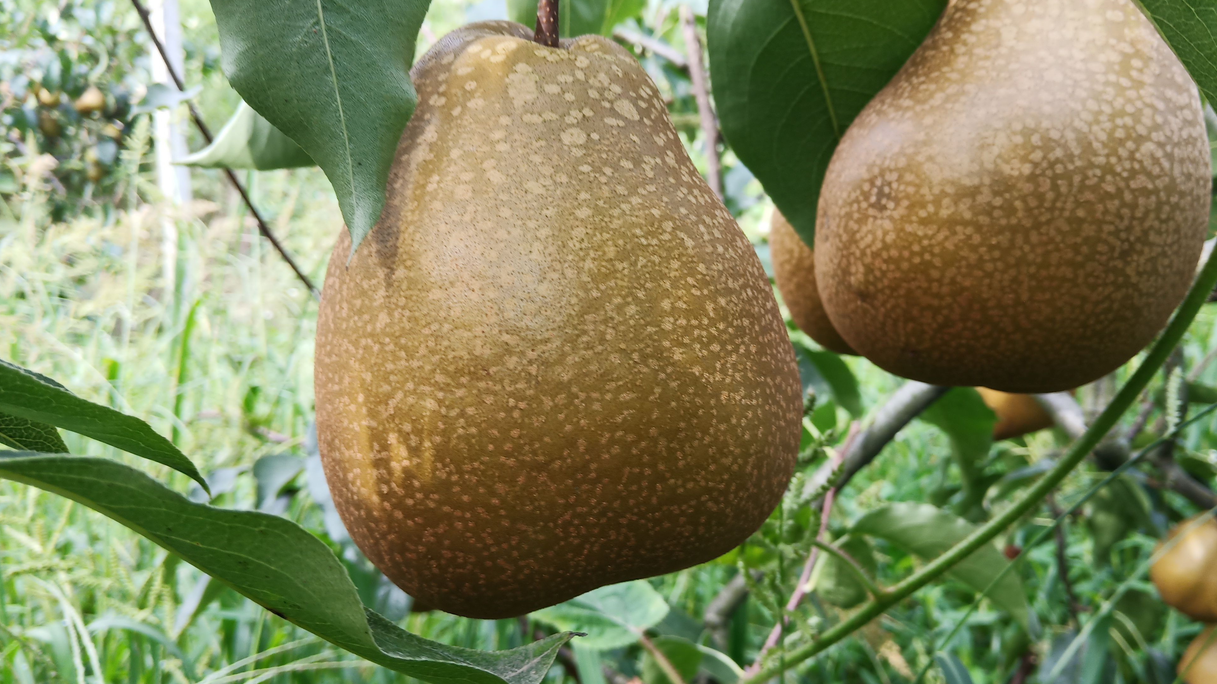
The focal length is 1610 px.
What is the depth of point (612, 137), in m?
0.293
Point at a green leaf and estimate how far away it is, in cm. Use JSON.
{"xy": [821, 52], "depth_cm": 36.8}
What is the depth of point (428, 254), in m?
0.278
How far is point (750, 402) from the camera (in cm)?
28.5
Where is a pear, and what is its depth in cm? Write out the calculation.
Location: (547, 341)
Edge pixels: (521, 27), (561, 599)
Size in the image = √((561 − 521)² + (599 − 27)²) = 573 px
Real size ≈ 10.0 cm
Depth = focal length × real size ÷ size in the image = 1610 × 10.0 ÷ 573 = 28.1 cm
